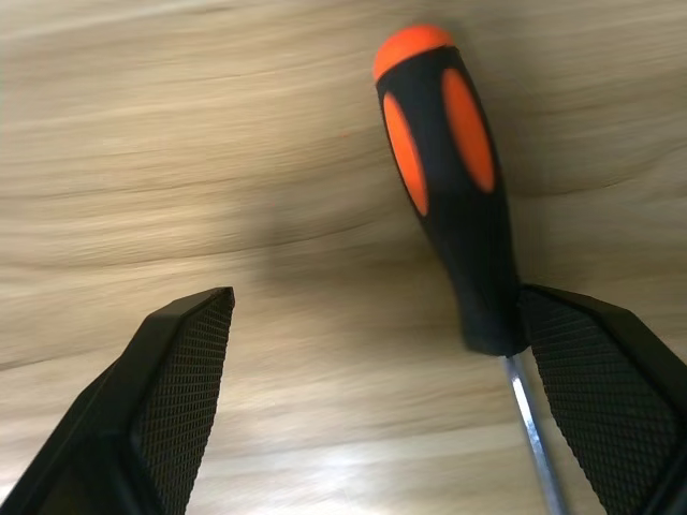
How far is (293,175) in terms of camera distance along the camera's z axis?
12.1cm

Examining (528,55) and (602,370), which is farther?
(528,55)

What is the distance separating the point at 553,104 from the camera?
4.44 inches

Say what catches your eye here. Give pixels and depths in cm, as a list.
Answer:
- handle (457, 182): 9.7 cm

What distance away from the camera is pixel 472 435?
0.12 meters

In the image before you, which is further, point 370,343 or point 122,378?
point 370,343

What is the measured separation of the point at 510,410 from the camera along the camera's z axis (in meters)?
0.12

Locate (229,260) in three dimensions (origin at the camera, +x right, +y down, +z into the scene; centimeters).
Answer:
(-3.3, 0.0, 12.3)

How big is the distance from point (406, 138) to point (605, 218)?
59 mm

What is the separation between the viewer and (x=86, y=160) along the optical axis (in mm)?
129

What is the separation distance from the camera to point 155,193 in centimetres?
12.6

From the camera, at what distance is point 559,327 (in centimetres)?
8.3

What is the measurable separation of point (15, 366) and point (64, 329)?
0.069 ft

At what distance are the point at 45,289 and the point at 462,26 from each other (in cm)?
14.7

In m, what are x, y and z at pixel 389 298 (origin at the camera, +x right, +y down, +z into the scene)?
(0.013, 0.011, 0.117)

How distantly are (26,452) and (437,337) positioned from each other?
0.440 feet

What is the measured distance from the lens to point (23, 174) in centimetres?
13.2
